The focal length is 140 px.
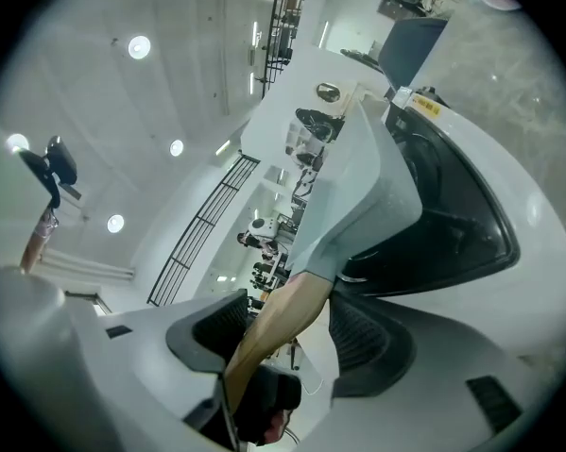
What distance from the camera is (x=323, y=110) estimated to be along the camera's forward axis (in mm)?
2633

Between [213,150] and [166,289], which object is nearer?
[166,289]

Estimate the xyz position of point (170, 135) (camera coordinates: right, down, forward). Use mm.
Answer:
(-3581, -2848, 3351)

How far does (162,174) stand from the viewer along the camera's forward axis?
3708 millimetres

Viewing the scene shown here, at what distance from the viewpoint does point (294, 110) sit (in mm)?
2898

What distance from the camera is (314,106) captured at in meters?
2.615

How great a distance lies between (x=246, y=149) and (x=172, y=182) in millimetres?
2808

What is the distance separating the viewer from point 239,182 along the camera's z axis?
4.509 m

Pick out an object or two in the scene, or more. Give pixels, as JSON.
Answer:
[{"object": "stove", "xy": [536, 261]}, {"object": "handle", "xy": [276, 324]}]

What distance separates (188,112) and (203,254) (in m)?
4.655

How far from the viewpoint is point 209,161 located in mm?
5118

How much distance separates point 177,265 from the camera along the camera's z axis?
3.215 metres

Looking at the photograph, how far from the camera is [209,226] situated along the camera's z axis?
3.789 meters

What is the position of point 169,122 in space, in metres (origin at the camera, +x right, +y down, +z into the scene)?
(-3.483, -3.148, 3.065)

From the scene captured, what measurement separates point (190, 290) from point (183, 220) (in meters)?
1.965

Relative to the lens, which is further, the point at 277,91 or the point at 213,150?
the point at 213,150

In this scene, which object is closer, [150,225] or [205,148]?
[150,225]

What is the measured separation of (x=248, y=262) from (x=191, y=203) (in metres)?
3.801
